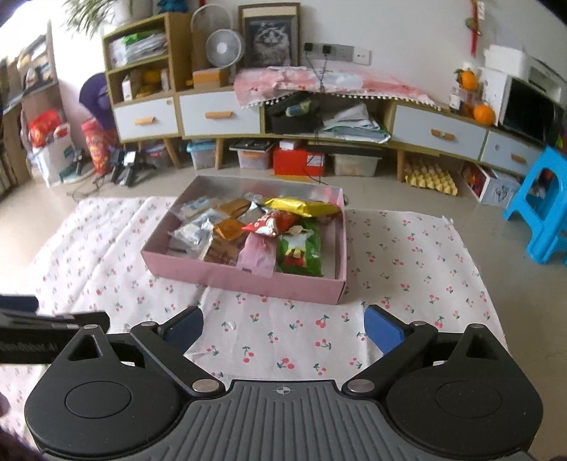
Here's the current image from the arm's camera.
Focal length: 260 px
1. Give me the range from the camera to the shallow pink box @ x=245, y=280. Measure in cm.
29.8 centimetres
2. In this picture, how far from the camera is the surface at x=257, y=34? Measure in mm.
936 millimetres
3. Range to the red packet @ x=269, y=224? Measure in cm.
31.2 centimetres
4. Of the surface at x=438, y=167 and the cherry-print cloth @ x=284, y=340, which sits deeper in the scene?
the surface at x=438, y=167
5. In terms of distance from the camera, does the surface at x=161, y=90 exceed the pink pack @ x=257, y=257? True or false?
true
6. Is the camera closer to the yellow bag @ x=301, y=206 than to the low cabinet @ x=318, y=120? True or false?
true
